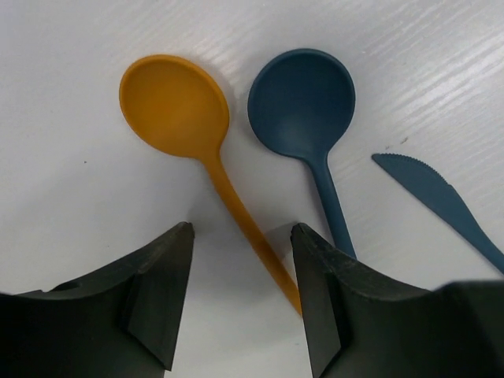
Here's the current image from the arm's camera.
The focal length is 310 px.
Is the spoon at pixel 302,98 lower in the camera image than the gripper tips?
no
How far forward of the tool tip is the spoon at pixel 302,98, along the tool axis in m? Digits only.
0.024
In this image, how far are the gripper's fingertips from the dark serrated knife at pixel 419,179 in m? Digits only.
0.084
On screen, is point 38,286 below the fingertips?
yes
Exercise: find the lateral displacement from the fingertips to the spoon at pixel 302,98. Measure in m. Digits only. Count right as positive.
+0.025
